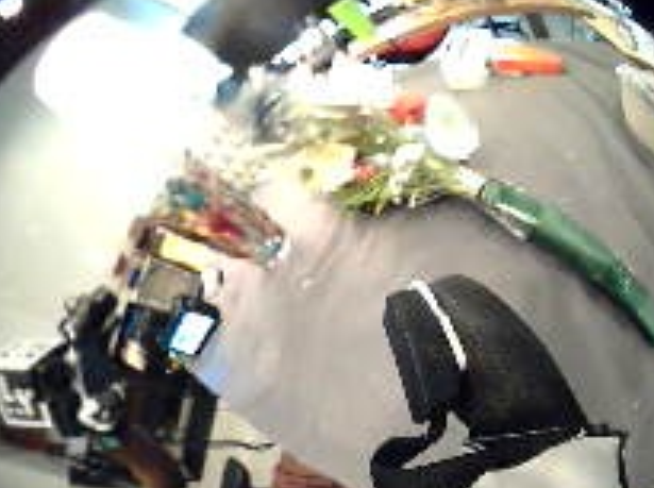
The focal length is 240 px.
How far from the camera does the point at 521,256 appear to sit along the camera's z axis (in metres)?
0.202

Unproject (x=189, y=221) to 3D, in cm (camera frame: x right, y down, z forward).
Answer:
(-20.3, -4.2, 34.5)

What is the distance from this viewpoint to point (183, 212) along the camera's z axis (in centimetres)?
33.4

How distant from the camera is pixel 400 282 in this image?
0.278 metres

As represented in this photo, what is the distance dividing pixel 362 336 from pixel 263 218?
0.264m

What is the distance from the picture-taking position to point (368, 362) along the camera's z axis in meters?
0.250

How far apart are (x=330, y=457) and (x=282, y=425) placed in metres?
0.094

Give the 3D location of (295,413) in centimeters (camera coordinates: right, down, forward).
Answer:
(-4.2, 22.1, 27.1)

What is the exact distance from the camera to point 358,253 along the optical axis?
1.118ft

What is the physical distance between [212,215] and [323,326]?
23.2 centimetres

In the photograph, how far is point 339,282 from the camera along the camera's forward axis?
1.110ft

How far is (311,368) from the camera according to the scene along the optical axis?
0.968 ft

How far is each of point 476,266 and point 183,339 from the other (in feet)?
1.959

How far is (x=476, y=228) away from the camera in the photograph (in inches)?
9.76

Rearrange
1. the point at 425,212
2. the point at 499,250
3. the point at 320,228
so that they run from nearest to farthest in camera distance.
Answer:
the point at 499,250, the point at 425,212, the point at 320,228

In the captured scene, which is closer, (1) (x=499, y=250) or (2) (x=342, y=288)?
(1) (x=499, y=250)

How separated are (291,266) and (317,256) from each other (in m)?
0.061

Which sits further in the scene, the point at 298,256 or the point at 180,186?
the point at 298,256

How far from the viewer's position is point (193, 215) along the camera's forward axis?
0.340 meters

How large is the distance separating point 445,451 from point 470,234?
21.8 cm

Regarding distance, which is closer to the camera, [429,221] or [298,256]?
[429,221]

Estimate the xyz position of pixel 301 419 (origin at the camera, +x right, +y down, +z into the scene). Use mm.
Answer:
(-32, 222, 260)

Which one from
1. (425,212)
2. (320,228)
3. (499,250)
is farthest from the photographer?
(320,228)
